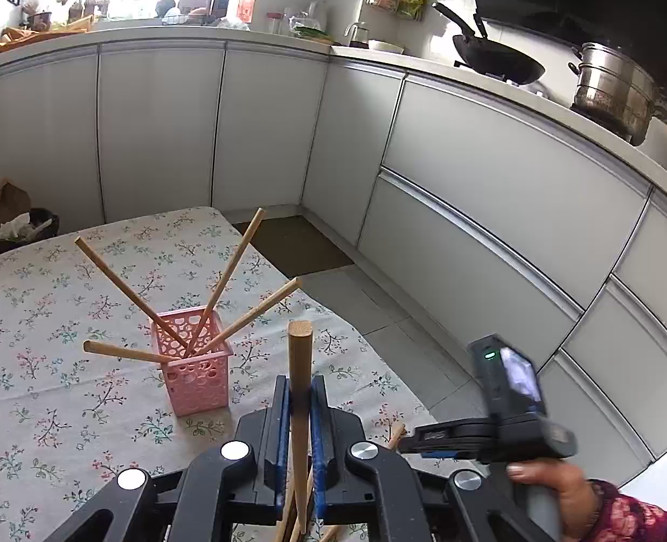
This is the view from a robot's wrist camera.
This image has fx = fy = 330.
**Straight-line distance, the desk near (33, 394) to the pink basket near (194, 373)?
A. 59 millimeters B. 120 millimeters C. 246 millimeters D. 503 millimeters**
C. 246 millimeters

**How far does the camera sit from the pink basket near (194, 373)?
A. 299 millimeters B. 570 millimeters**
A. 299 millimeters

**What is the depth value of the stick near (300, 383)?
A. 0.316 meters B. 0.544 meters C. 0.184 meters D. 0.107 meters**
D. 0.107 meters

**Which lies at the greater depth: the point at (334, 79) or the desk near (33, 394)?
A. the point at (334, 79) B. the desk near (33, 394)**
A. the point at (334, 79)

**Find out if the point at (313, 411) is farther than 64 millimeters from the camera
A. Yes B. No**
A. Yes

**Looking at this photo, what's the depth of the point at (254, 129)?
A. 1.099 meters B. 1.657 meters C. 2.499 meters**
A. 1.099 meters

